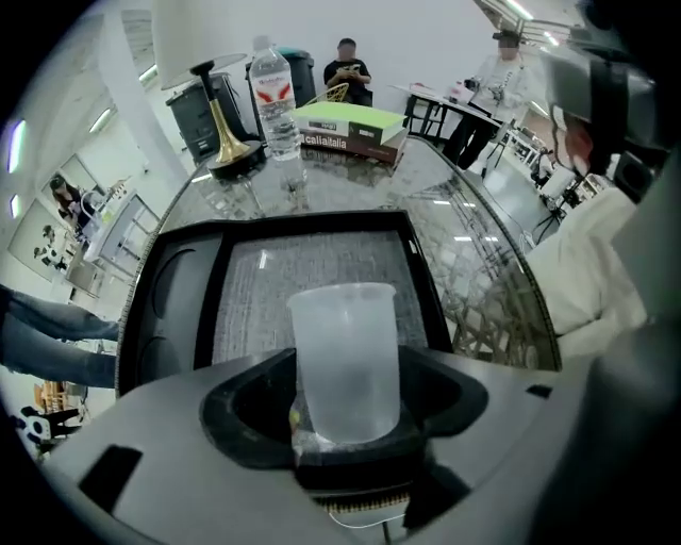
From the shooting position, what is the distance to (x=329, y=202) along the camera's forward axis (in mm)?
222

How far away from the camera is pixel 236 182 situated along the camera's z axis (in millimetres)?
255

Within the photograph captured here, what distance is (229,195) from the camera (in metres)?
0.237

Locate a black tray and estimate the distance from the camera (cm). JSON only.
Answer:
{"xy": [310, 221], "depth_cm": 16.0}

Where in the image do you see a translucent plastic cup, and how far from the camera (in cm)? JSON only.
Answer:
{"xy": [344, 330], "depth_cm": 6.4}

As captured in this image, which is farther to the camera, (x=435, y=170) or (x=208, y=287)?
(x=435, y=170)

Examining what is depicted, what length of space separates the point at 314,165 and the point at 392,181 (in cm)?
14.8

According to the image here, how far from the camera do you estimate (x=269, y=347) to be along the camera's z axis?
120 mm

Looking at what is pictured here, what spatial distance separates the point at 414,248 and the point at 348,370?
12.3 centimetres

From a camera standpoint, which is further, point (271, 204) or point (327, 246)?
point (271, 204)

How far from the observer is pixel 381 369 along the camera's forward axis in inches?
2.51

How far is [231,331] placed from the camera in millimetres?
123

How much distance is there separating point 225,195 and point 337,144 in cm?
23.7

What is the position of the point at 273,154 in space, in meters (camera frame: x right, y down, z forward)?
(-0.134, -0.229, 0.260)

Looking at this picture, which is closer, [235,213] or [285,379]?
[285,379]

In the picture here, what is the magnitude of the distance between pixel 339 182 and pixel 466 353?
289 millimetres

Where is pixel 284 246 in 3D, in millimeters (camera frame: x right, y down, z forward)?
(-62, -27, 164)

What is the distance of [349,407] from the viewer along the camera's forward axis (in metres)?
0.060

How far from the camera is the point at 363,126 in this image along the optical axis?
0.223 metres
